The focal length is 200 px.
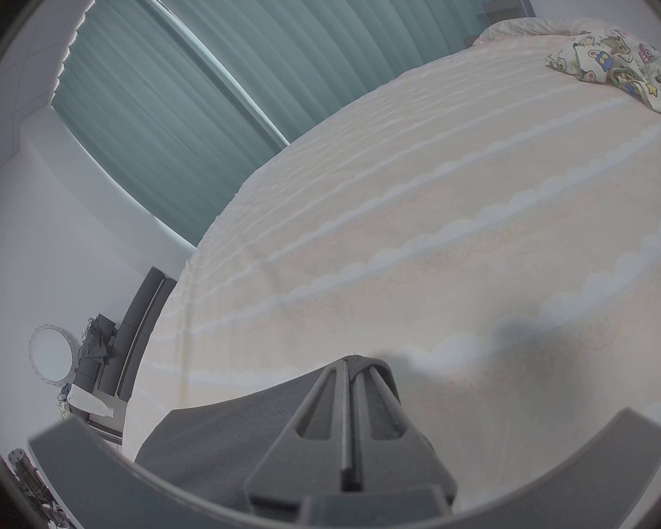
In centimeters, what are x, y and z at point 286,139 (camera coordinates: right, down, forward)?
(-32.0, -87.2, 125.4)

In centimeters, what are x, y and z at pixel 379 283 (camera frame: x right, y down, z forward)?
(3.4, 1.3, 13.6)

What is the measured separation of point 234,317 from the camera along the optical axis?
231 mm

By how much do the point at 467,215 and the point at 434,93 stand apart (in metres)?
0.388

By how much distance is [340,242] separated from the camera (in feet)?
0.623

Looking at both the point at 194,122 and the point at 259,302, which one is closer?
the point at 259,302

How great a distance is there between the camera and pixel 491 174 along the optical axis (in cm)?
12.4

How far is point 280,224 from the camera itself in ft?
1.014

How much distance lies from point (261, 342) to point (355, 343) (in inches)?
3.82

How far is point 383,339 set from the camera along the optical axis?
111mm

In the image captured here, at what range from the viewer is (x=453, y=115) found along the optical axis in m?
0.209

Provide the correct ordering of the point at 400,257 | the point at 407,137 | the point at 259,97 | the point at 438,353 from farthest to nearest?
the point at 259,97 → the point at 407,137 → the point at 400,257 → the point at 438,353

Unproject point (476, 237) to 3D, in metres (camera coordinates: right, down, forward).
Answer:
(0.093, -0.017, 0.108)

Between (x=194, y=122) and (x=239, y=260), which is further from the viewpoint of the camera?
(x=194, y=122)

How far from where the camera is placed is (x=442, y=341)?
3.53 inches

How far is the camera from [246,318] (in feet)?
0.694

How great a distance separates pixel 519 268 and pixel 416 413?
0.303 feet

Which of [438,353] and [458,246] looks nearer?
[438,353]

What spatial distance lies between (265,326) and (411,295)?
13.6cm

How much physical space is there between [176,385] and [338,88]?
1517 mm

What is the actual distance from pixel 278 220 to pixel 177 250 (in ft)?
6.980

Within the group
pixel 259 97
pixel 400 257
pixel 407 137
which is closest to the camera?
pixel 400 257

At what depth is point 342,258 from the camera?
0.571 feet
